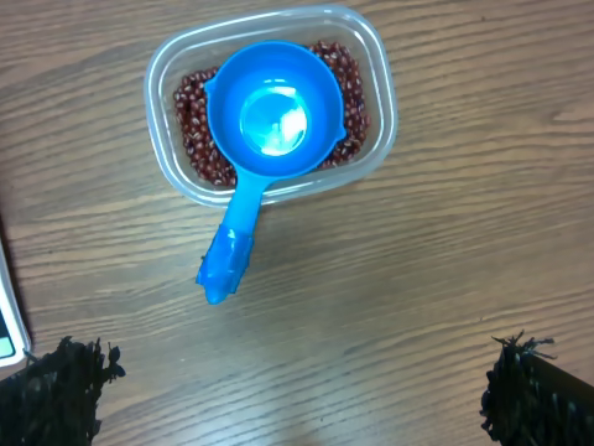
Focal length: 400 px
As far as I can tell, the tub at <373, 74> is 10.6 inches from the camera.
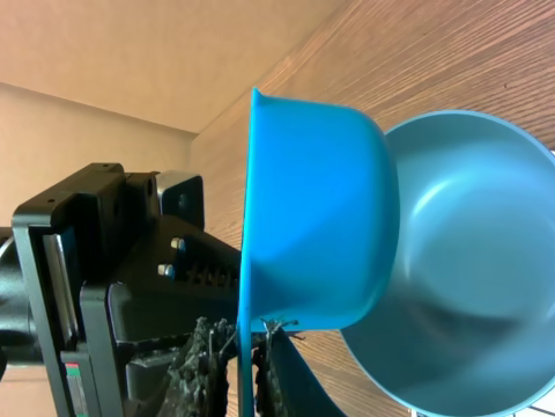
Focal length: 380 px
As far as I can tell, the spot at <524, 123> is 11.0 inches from the camera.
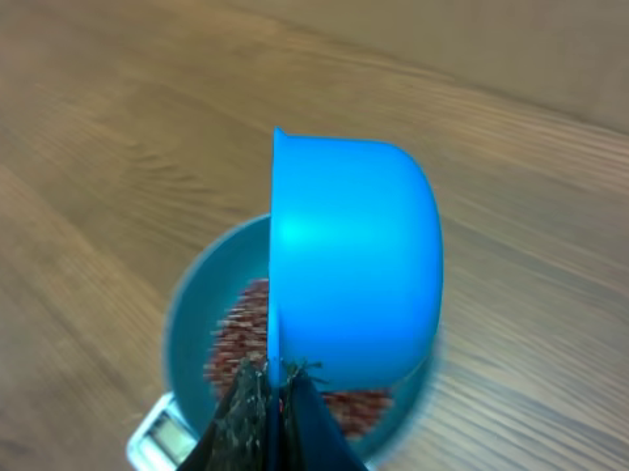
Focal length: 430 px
As far as I can tell, the scoop at <359, 261> is 4.2 inches from the camera.
